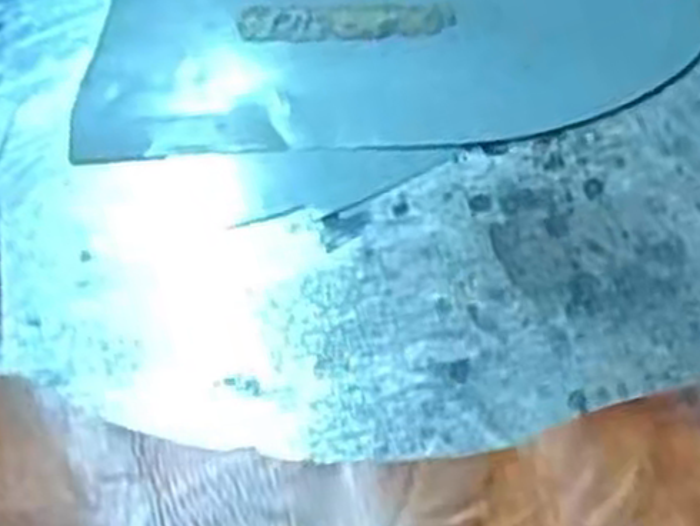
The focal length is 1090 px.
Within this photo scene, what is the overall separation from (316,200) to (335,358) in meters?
0.083

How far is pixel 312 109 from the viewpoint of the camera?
0.530 metres

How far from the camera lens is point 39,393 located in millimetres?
452

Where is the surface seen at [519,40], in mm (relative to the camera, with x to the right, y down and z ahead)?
(85, -111, 542)

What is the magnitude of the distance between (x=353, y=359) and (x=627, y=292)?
0.392 ft

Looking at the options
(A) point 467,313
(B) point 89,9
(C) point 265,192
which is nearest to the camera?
(A) point 467,313

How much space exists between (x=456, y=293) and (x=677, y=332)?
94 millimetres

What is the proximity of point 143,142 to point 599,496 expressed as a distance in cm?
27.5

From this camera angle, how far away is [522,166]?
49.7 cm

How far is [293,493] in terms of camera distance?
41.2 cm

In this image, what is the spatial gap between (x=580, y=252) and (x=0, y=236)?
0.261 metres

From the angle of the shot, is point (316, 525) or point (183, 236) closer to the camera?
point (316, 525)

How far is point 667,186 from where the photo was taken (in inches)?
18.91

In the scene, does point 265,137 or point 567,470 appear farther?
point 265,137

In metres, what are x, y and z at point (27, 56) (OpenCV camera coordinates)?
(-0.163, -0.105, 0.575)

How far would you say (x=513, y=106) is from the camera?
1.685 feet

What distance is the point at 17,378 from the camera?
0.457 m

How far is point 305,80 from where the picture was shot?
0.541 m

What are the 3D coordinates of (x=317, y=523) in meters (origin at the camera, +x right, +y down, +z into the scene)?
(-0.012, 0.097, 0.404)

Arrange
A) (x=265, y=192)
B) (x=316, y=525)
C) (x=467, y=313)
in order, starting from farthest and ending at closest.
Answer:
1. (x=265, y=192)
2. (x=467, y=313)
3. (x=316, y=525)

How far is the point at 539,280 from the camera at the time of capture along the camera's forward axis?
0.462 m

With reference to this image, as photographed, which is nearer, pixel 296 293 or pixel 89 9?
pixel 296 293

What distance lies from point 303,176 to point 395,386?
0.119 metres
